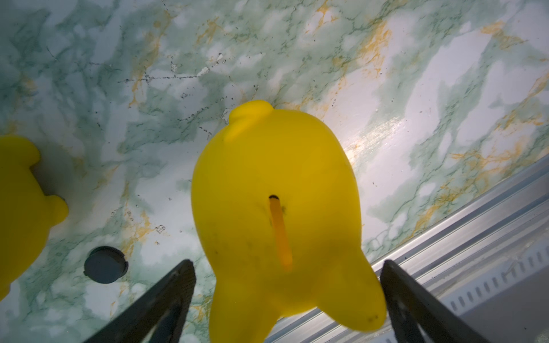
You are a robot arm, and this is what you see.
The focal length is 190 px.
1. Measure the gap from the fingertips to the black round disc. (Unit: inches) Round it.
8 inches
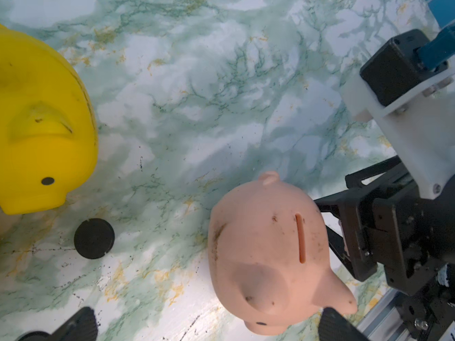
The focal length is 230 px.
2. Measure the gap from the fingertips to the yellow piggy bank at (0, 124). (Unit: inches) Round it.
6 inches
